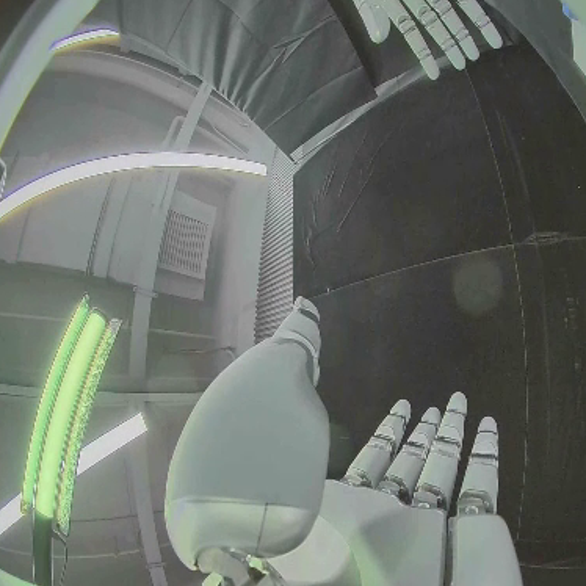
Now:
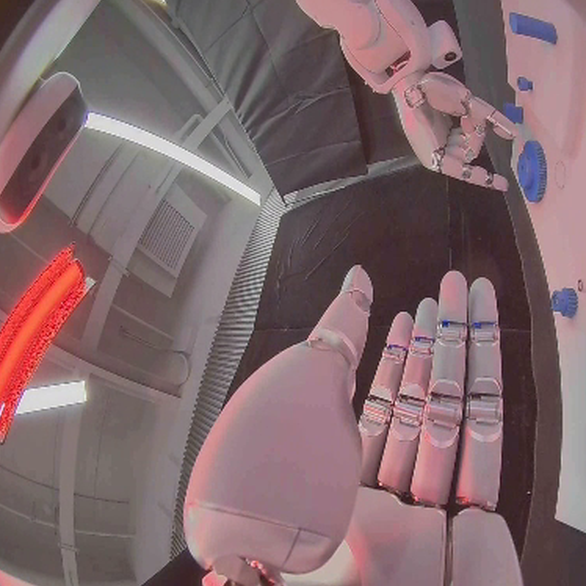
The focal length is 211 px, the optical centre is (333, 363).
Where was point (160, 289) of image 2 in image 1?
[191, 296]
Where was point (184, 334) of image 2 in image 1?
[224, 330]
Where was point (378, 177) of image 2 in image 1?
[391, 97]
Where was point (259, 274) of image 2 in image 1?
[285, 244]
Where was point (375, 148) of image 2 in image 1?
[380, 67]
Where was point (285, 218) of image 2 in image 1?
[298, 176]
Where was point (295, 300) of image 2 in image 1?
[332, 257]
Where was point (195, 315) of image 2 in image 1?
[231, 308]
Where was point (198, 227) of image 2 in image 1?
[211, 223]
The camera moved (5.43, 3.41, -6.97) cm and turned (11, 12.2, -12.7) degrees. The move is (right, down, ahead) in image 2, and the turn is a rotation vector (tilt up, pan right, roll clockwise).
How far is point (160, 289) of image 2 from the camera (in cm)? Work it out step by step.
Match in image 1: (191, 296)
Lens distortion: too large to triangulate
Estimated depth ≈ 149.4 cm
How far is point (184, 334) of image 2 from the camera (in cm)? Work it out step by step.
Match in image 1: (224, 330)
Lens distortion: too large to triangulate
Estimated depth ≈ 160.0 cm
